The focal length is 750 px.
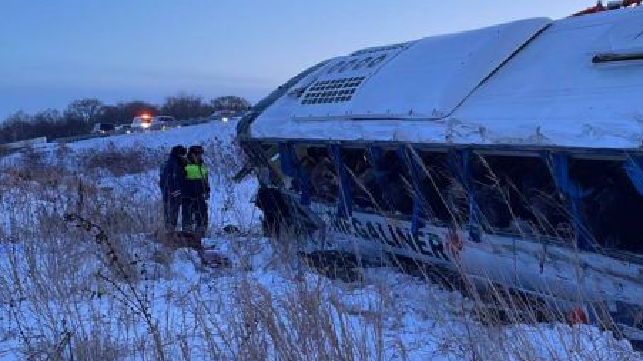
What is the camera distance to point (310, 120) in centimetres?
749

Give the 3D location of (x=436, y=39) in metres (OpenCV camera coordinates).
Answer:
(1.10, -1.35, 7.08)

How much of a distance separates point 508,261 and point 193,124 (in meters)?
33.6

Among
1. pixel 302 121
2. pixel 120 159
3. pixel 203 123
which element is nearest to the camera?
pixel 302 121

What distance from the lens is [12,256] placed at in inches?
242

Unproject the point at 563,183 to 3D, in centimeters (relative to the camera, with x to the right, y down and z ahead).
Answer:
(147, 2, 445)

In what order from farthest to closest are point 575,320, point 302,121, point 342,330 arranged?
point 302,121 > point 575,320 > point 342,330

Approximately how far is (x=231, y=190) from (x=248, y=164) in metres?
2.94

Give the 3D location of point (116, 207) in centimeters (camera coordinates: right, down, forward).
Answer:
(-239, 32, 917)

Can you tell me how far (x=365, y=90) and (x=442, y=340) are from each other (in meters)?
3.13

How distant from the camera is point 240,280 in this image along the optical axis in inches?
217

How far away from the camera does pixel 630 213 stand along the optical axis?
4.53m

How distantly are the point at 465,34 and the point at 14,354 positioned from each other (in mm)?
4356

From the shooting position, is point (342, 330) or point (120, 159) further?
point (120, 159)

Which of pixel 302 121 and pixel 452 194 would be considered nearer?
pixel 452 194

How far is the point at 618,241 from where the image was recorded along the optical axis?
178 inches

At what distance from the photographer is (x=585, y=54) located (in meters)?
4.97

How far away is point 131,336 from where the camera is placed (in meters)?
4.63

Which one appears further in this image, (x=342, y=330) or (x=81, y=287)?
(x=81, y=287)

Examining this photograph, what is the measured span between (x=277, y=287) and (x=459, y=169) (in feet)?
5.10

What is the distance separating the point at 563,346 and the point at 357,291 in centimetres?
257

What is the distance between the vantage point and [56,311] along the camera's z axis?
16.6 feet

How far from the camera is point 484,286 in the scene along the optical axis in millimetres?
5783
